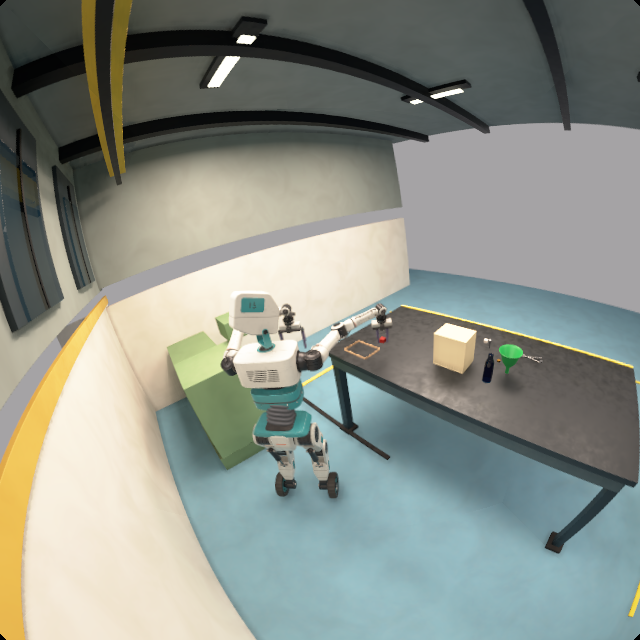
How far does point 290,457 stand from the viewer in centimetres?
173.3

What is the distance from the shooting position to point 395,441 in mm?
2126

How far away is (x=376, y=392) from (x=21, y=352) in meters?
2.89

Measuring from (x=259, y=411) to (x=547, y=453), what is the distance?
2076 millimetres

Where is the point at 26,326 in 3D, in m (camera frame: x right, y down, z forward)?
(-1.180, 0.026, 0.620)

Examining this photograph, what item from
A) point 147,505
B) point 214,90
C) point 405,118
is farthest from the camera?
point 405,118

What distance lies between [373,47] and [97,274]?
3432mm

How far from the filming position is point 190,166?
263.3cm

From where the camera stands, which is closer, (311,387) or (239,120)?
(239,120)

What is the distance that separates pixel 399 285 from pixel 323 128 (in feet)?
11.43

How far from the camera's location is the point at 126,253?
2442mm

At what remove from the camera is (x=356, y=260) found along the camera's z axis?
4.63m

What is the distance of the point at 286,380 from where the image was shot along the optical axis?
130.6 centimetres

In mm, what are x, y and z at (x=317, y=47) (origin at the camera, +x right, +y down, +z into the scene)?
(-18, -1928, 1213)

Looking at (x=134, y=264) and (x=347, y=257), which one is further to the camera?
(x=347, y=257)

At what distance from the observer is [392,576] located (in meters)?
1.07

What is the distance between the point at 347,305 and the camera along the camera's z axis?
4.72 m

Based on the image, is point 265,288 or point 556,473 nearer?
point 556,473

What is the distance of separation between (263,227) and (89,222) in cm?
225.4

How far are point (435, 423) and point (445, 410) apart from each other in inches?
43.42

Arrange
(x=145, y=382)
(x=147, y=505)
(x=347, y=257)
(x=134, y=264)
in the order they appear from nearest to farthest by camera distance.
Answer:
1. (x=147, y=505)
2. (x=134, y=264)
3. (x=145, y=382)
4. (x=347, y=257)

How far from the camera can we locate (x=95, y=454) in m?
0.83

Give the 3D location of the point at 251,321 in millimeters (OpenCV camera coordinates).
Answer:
(-330, 7, 1272)
